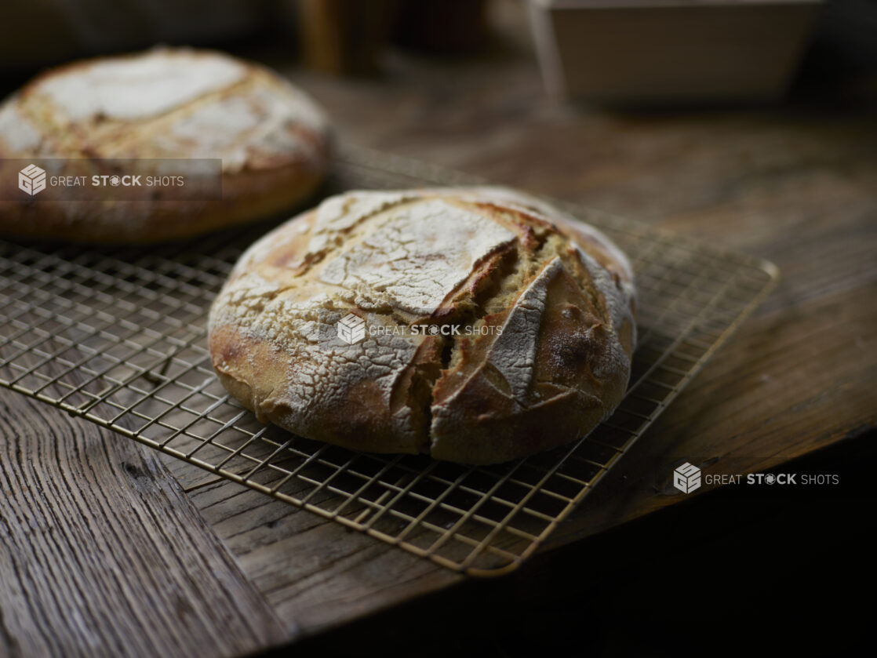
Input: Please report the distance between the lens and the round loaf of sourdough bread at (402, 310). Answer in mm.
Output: 561 mm
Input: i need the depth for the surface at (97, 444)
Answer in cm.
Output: 56.7 cm
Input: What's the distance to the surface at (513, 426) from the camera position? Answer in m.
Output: 0.534 m
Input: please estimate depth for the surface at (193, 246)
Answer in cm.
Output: 72.4 cm
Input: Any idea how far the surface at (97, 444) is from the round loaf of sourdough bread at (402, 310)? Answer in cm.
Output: 15.8 cm
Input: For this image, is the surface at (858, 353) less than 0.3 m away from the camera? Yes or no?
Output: No
